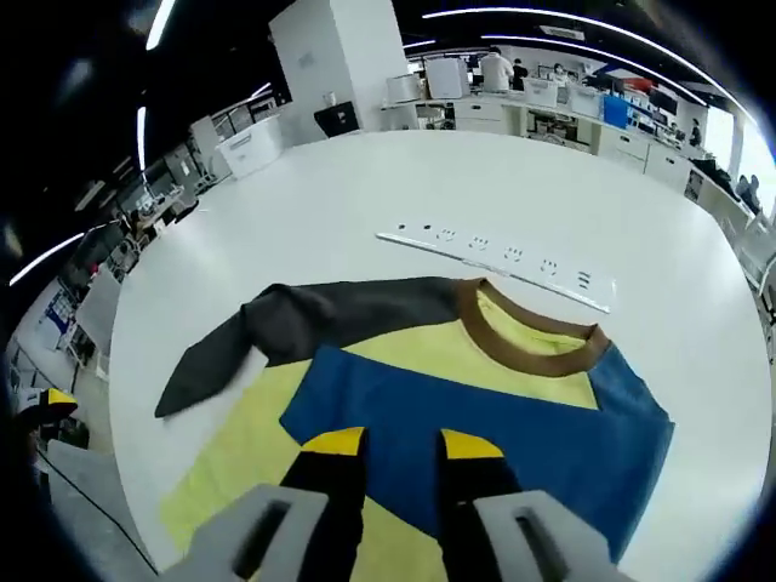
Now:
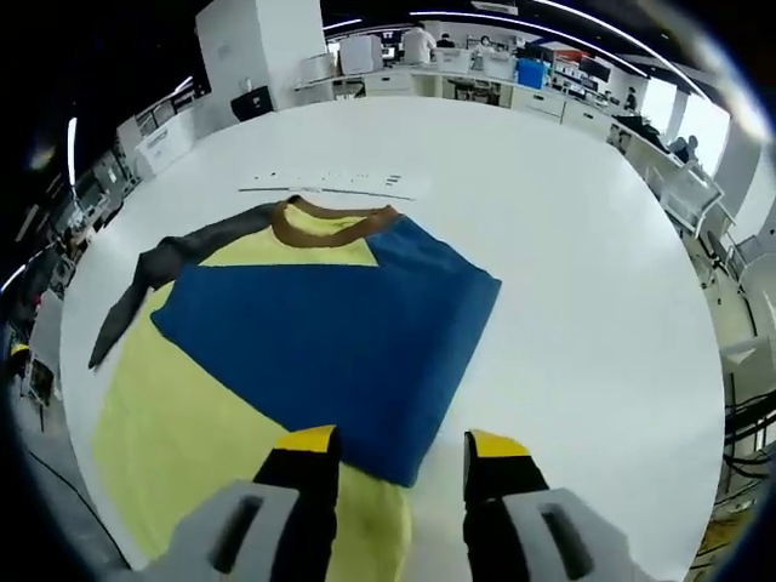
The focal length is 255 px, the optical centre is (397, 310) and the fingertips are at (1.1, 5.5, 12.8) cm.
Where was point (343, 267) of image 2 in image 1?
[570, 409]
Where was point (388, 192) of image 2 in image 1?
[583, 296]
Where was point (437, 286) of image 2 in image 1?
[641, 438]
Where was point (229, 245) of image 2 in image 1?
[399, 333]
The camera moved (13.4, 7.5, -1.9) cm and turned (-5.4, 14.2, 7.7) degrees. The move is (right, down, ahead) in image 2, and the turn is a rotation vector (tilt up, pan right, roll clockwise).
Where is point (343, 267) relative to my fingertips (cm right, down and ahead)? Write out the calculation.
In image 1: (570, 409)
Lens distortion: too large to triangulate
Depth ~ 19.5 cm
Right of the camera ~ -4.3 cm
Down from the camera ~ -3.4 cm
From the fingertips = (right, down, depth) - fingertips = (-4.3, -3.4, 19.5) - (1.1, 5.5, 12.8) = (-5.4, -8.9, 6.7) cm
If I closed now, would that point be between the fingertips? no
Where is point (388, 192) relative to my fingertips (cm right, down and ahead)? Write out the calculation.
In image 1: (583, 296)
Lens distortion: too large to triangulate
Depth ~ 25.8 cm
Right of the camera ~ -1.0 cm
Down from the camera ~ -13.0 cm
From the fingertips = (right, down, depth) - fingertips = (-1.0, -13.0, 25.8) - (1.1, 5.5, 12.8) = (-2.1, -18.5, 13.0) cm
If I closed now, would that point be between the fingertips? no
